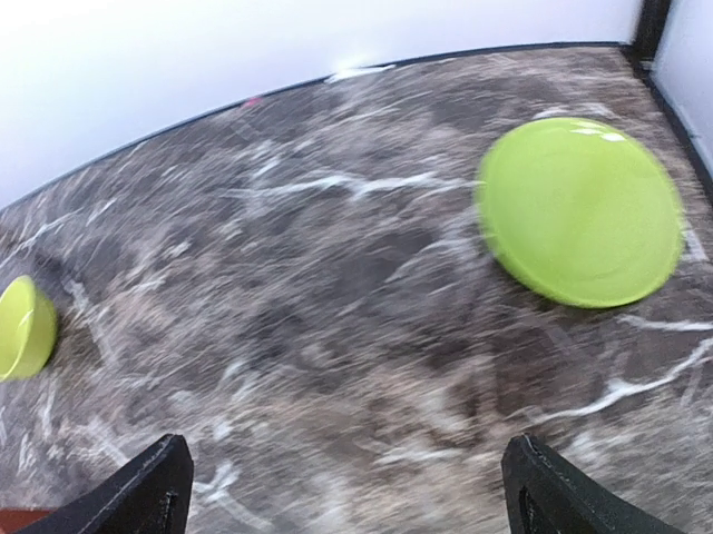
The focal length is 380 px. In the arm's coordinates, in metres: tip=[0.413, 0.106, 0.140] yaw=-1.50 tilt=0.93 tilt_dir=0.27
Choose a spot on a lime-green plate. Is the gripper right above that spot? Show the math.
Lime-green plate: pixel (580, 205)
Going straight down, the gripper lands at: (404, 449)
Gap right in the picture ≈ 0.137 m
Gap up in the picture ≈ 0.147 m
Picture right, in the arm's axes = (cos(yaw), sin(yaw)) = (cos(-1.50), sin(-1.50)) = (0.071, -0.997)
Picture up, in the arm's axes = (-sin(yaw), cos(yaw)) = (0.997, 0.071)
Move = gap right * picture right + gap up * picture up = 0.137 * (0.071, -0.997) + 0.147 * (0.997, 0.071) = (0.156, -0.126) m
Target = tip + move = (0.413, 0.106) + (0.156, -0.126) = (0.569, -0.020) m
Distance to move = sqrt(0.156^2 + (-0.126)^2) = 0.201 m
Lined up (within 0.02 m)? 0.201 >= 0.02, so no
